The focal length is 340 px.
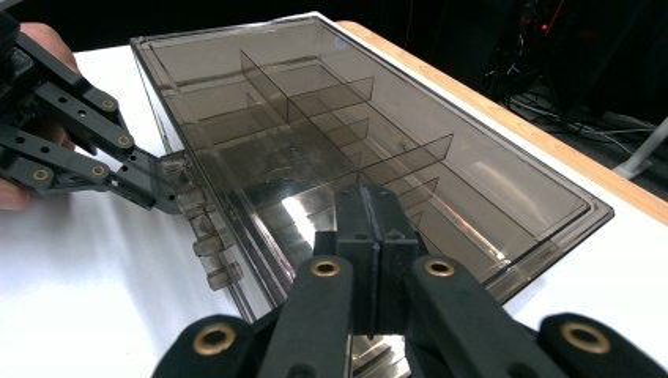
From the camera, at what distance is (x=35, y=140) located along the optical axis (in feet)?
0.553

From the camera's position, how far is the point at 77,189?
17.9cm

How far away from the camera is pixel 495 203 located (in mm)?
173

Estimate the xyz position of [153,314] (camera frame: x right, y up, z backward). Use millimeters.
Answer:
(-102, -71, -193)

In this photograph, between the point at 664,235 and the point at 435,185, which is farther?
the point at 664,235

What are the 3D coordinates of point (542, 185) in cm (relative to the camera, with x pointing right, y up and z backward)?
(9.3, 0.2, -15.2)

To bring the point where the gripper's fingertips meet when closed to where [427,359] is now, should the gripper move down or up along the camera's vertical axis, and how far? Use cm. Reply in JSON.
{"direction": "down", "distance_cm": 2.7}

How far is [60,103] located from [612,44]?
5.497 feet

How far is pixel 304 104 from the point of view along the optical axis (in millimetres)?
218

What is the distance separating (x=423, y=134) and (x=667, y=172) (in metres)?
1.879

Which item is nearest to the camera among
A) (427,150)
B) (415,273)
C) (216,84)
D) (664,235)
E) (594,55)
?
(415,273)

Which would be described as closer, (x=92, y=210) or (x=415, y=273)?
(x=415, y=273)

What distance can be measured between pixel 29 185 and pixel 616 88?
7.174ft

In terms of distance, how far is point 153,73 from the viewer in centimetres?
18.2

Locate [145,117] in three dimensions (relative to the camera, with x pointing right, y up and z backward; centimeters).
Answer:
(-17.7, 6.8, -32.2)

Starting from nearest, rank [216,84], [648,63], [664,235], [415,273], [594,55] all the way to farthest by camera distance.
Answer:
1. [415,273]
2. [216,84]
3. [664,235]
4. [594,55]
5. [648,63]

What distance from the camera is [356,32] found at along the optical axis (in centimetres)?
55.5

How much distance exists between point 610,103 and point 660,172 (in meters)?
0.427

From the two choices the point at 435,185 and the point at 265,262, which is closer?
the point at 265,262

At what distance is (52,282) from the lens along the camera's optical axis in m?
0.201

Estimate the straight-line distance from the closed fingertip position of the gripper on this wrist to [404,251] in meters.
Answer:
0.036

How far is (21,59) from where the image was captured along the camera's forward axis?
6.64 inches

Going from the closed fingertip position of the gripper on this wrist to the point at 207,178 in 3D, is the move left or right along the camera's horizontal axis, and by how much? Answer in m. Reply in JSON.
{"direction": "left", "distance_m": 0.055}

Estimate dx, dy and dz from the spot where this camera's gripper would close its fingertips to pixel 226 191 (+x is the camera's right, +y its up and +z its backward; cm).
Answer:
(-4.7, 0.6, -1.0)

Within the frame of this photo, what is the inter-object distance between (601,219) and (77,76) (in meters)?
0.255

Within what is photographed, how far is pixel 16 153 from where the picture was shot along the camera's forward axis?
0.543 ft

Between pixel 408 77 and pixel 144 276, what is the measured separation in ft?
0.661
